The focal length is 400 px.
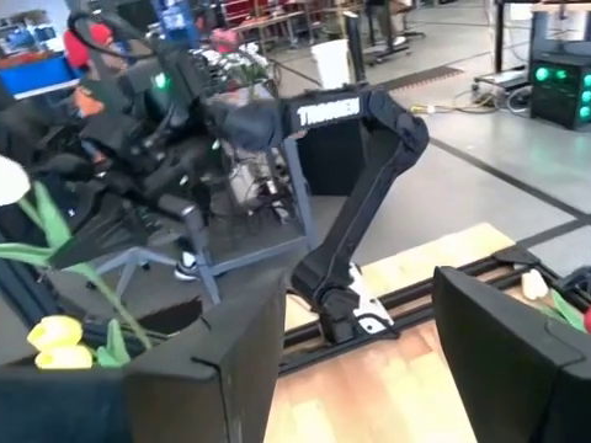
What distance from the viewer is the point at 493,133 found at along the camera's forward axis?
315.2cm

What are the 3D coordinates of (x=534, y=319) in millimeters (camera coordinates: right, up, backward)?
(44, -18, -71)

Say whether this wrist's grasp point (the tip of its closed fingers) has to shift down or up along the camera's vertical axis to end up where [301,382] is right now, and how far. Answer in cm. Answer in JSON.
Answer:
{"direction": "down", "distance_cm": 23.4}

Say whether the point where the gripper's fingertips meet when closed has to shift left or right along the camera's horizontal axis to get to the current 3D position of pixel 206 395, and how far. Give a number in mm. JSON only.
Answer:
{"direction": "left", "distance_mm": 28}

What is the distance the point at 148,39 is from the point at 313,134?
7.475 feet

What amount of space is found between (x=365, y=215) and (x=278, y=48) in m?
5.32

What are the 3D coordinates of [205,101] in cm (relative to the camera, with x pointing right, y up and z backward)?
(-9.5, 12.6, -42.7)

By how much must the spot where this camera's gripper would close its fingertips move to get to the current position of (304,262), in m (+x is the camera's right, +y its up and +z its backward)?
(-0.001, -0.046, -0.516)

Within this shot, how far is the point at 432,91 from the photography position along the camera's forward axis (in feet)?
14.20

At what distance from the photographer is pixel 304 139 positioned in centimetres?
269.0

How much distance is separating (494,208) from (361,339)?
1.96 metres

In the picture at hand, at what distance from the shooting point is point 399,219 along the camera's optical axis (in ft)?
7.88

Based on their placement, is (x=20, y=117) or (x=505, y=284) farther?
(x=20, y=117)

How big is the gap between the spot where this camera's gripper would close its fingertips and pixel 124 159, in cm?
32.5

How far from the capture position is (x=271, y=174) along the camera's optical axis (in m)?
2.59

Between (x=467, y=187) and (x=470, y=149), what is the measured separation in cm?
58.4

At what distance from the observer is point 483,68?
176.52 inches

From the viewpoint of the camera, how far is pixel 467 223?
2.23m

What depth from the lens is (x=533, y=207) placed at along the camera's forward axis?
220.9 centimetres

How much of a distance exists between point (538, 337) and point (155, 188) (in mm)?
360

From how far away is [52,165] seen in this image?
15.67 inches

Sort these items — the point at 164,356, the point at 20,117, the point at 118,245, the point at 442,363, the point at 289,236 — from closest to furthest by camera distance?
1. the point at 164,356
2. the point at 118,245
3. the point at 442,363
4. the point at 20,117
5. the point at 289,236

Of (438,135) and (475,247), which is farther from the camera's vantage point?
(438,135)

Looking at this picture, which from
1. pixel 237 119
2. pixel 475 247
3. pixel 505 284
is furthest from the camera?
pixel 475 247

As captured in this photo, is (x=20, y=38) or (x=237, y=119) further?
(x=20, y=38)

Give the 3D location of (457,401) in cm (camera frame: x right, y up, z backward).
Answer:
(22.2, -24.7, -54.0)

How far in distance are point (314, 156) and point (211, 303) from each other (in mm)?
1213
